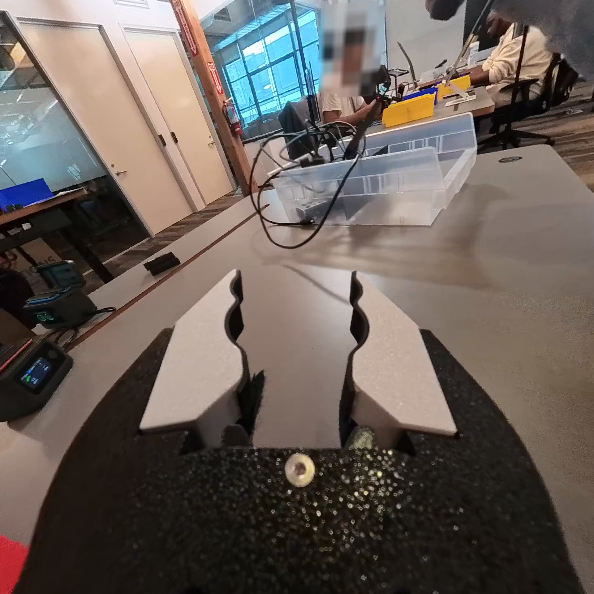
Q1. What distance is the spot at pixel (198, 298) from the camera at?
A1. Around 365 millimeters.

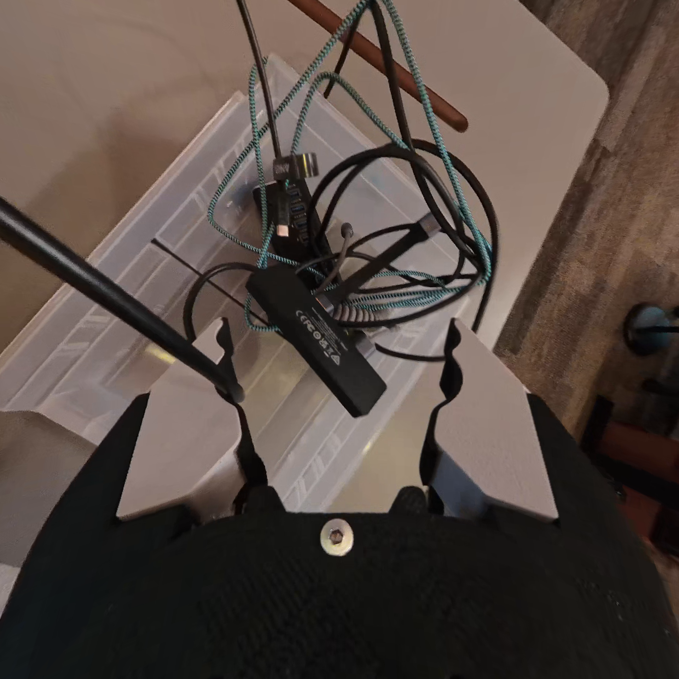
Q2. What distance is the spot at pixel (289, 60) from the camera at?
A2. Around 283 millimeters.

